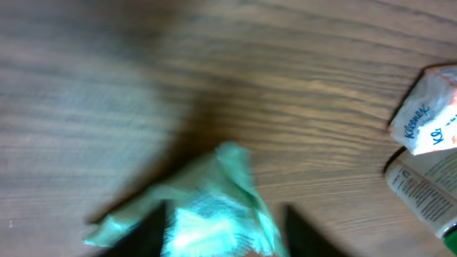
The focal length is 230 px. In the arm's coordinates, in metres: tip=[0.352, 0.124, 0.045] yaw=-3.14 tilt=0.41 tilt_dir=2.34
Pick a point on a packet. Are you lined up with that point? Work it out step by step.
Packet: at (423, 128)
Spot straight below the gripper: (202, 136)
Offset right in the picture ≈ 0.137 m
Offset up in the picture ≈ -0.008 m (measured in the arm's xy plane; from this camera angle, the point appears above the landing spot)
Picture right, in the arm's axes = (cos(yaw), sin(yaw)) = (cos(-3.14), sin(-3.14)) = (-1.000, -0.002)
Picture up, in the arm's axes = (-sin(yaw), cos(yaw)) = (0.002, -1.000)
Move = offset right * picture right + offset up * picture up = 0.137 * (-1.000, -0.002) + (-0.008) * (0.002, -1.000) = (-0.137, 0.008) m
New position = tip + move = (0.352, 0.124) + (-0.137, 0.008) = (0.215, 0.132) m
Distance to move = sqrt((-0.137)^2 + 0.008^2) = 0.137 m
Lined up (within 0.02 m)? 0.137 >= 0.02, so no
